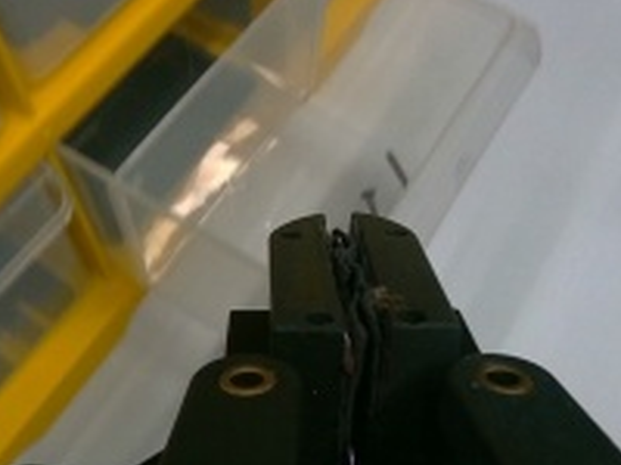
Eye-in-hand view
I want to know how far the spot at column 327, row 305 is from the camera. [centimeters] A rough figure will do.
9 centimeters

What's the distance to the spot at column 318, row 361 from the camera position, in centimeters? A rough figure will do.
8 centimeters

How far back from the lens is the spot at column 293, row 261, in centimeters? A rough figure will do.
10 centimeters

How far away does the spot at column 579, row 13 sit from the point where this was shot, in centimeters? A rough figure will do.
36 centimeters

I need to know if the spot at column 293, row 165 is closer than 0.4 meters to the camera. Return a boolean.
True

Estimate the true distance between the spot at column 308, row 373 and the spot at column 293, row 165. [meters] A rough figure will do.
0.23 meters

